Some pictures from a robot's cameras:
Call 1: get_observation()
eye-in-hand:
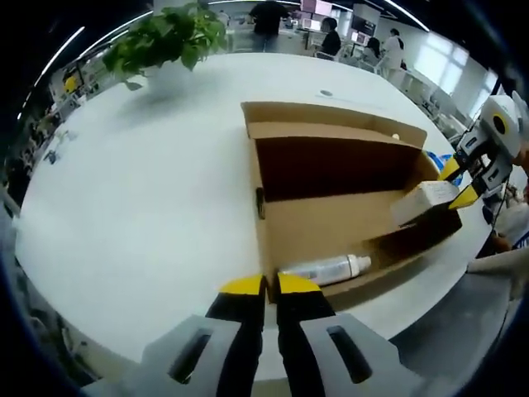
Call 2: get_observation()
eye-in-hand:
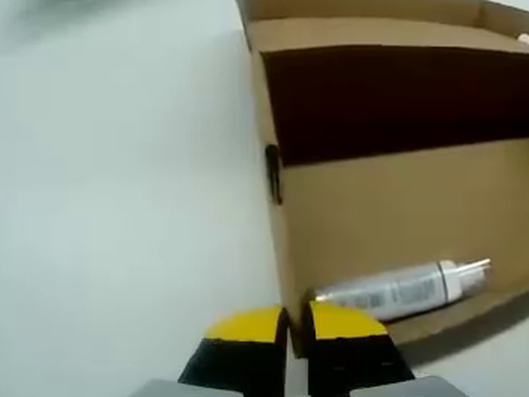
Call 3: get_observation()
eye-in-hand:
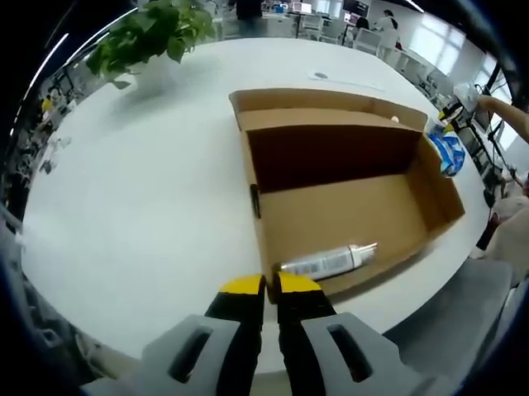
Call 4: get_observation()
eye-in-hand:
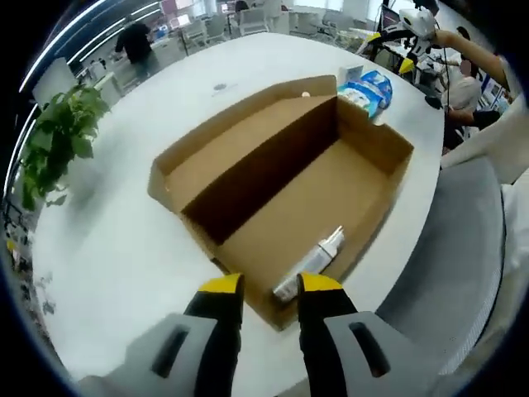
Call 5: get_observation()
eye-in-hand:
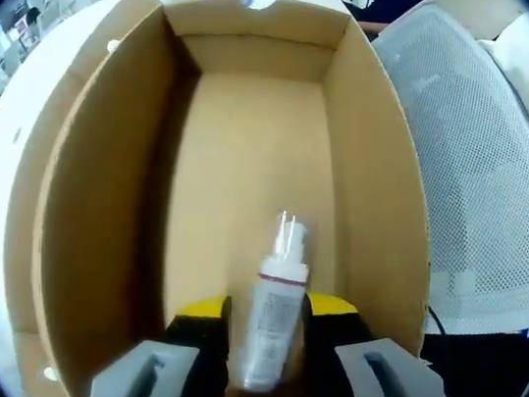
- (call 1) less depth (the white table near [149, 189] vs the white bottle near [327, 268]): The white bottle.
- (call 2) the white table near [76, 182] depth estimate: 237 mm.
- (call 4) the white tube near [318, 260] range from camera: 192 mm.
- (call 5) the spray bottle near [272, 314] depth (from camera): 91 mm.
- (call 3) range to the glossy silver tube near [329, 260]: 164 mm.
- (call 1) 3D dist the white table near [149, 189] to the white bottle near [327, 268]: 277 mm.
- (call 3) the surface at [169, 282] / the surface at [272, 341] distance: 142 mm.
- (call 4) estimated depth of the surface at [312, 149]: 285 mm.
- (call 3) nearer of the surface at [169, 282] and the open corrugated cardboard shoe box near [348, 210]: The surface at [169, 282].
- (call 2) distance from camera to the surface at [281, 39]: 180 mm.
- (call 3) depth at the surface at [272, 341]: 147 mm.
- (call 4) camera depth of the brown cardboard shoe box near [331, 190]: 262 mm.
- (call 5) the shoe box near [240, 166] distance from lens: 153 mm.
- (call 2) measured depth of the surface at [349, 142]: 235 mm.
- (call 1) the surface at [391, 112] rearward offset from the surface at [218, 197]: 228 mm.
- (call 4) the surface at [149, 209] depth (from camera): 265 mm.
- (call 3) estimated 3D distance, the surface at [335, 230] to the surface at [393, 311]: 156 mm.
